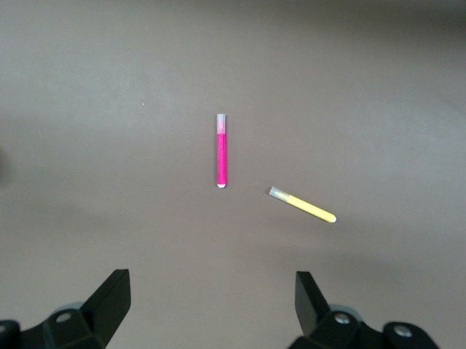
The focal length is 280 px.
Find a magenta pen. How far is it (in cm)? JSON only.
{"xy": [220, 116], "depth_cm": 51.0}
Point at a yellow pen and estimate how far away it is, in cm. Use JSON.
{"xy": [329, 217], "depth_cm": 52.2}
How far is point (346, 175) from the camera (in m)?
0.521
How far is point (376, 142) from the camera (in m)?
0.513
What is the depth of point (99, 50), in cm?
50.9
